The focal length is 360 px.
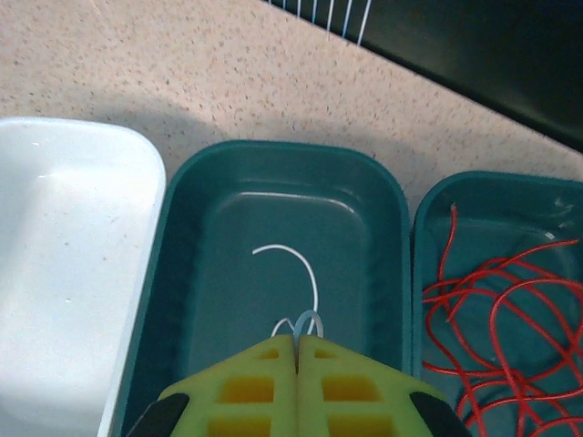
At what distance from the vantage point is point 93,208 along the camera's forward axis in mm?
302

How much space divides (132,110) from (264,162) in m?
0.16

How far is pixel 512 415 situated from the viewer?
25.4 cm

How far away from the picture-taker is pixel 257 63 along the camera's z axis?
0.36m

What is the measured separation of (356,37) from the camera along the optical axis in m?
0.37

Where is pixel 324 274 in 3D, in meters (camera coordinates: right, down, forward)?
(0.025, 0.042, 0.285)

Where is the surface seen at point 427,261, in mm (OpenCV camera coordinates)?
(109, 32, 288)

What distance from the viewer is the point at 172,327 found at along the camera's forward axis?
9.87 inches

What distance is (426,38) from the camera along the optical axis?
0.33 m

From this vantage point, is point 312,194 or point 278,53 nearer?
point 312,194

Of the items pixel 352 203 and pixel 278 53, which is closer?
pixel 352 203

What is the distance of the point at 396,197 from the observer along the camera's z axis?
0.24m

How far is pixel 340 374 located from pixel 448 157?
30.2 centimetres

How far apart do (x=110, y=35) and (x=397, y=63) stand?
0.30 m

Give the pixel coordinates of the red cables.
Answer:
[496, 305]

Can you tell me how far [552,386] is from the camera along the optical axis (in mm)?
259

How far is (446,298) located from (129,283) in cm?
24.9

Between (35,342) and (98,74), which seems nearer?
(35,342)

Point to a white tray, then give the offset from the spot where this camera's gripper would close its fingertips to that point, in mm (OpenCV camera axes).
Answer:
(64, 237), offset (-192, -22, 202)

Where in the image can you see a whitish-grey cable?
(315,293)
